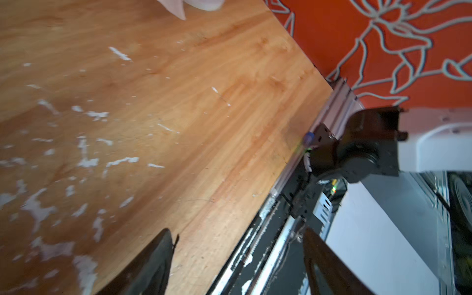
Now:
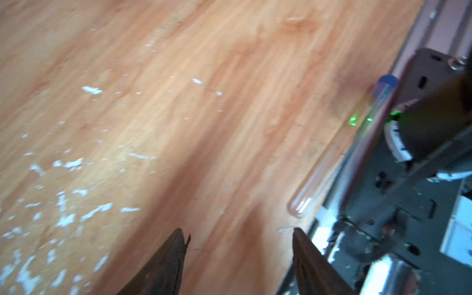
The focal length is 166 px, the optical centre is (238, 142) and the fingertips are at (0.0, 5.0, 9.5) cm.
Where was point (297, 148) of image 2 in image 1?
[267, 153]
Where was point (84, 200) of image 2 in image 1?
[110, 149]
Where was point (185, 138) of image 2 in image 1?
[203, 126]
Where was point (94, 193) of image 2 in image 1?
[121, 146]
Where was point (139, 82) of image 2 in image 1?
[169, 68]
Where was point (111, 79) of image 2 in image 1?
[141, 54]
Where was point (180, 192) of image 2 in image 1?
[197, 162]
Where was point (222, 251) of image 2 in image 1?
[221, 202]
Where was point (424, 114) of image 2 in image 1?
[319, 153]
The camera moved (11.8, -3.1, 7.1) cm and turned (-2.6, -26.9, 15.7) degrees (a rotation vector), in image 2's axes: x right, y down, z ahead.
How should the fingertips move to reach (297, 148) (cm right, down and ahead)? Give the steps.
In image 1: (267, 153)
Lens distortion: small
With the camera's turn undone = (267, 153) rotated by (2.6, 26.9, -15.7) degrees = (362, 124)
Parallax in x = 362 - 297 = 65 px
Pixels from centre = 362 - 238 = 124 px
Depth = (focal length × move right - pixels from centre × move ahead) / parallax = (166 × 11.8 - 124 × 7.1) / 65 = (1958.8 - 880.4) / 65 = 1078.4 / 65 = 16.6 cm
Right of the camera = (x - centre x) × depth / focal length = (297 - 238) × 16.6 / 166 = 5.9 cm
Down from the camera = (y - centre y) × depth / focal length = (148 - 142) × 16.6 / 166 = 0.6 cm
Offset = (right, down, depth) - fingertips = (5.9, 0.6, 16.6) - (0.0, 5.0, 9.5) = (5.9, -4.4, 7.1) cm
Between the fingers? no
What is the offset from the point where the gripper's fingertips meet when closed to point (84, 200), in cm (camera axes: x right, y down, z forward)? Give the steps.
In image 1: (110, 149)
Lens distortion: small
With the camera's turn undone = (110, 149) rotated by (2.6, 26.9, -15.7) degrees = (210, 159)
Parallax in x = 210 - 84 = 126 px
Pixels from centre = 210 - 238 = -28 px
Depth = (focal length × move right - pixels from centre × move ahead) / parallax = (166 × 11.8 - (-28) × 7.1) / 126 = (1958.8 - (-198.8)) / 126 = 2157.6 / 126 = 17.1 cm
Right of the camera ≈ -16.0 cm
Down from the camera ≈ 5.6 cm
Offset = (right, down, depth) - fingertips = (-16.0, 5.6, 17.1) - (0.0, 5.0, 9.5) = (-16.0, 0.6, 7.6) cm
Between the fingers? no
